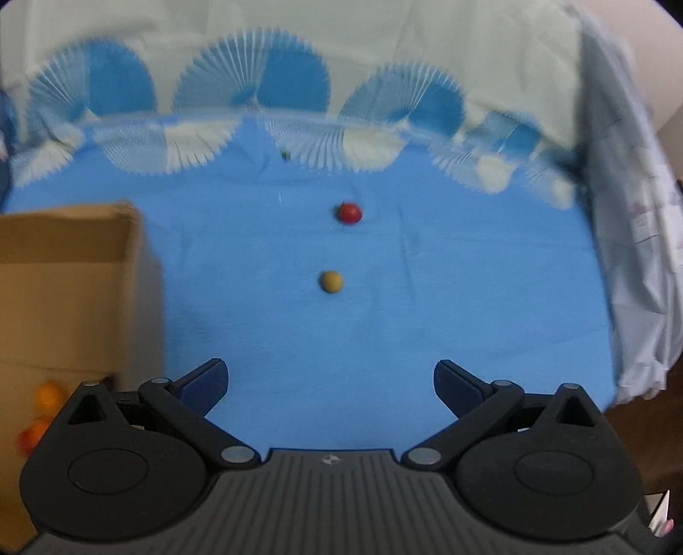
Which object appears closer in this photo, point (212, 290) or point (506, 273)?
point (212, 290)

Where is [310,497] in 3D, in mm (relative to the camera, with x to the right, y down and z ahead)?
(-4, 38, 48)

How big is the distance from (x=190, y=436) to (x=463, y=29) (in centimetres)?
66.5

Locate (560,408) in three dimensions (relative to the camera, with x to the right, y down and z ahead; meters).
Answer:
(0.066, 0.036, 0.070)

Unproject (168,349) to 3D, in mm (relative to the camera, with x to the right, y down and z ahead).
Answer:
(-190, 74, 327)

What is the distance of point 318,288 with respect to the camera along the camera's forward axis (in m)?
0.405

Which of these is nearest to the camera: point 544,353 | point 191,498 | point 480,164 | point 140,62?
point 191,498

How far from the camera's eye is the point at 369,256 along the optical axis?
0.443 meters

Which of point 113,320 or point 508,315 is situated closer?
point 113,320

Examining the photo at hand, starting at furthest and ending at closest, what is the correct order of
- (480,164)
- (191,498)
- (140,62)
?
(480,164)
(140,62)
(191,498)

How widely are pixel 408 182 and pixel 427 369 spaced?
0.316m

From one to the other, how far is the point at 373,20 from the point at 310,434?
0.611m

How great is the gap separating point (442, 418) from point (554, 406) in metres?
0.340

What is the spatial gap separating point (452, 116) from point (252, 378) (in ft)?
2.018

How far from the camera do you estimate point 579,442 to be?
0.052 metres

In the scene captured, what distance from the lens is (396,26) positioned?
15.58 inches

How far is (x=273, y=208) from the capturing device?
434 mm

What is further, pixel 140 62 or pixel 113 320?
pixel 140 62

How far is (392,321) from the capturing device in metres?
0.412

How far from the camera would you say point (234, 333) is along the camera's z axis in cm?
35.6

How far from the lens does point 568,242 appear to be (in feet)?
1.997

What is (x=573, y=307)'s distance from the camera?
0.526m

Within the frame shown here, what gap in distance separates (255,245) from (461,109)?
50.4 centimetres
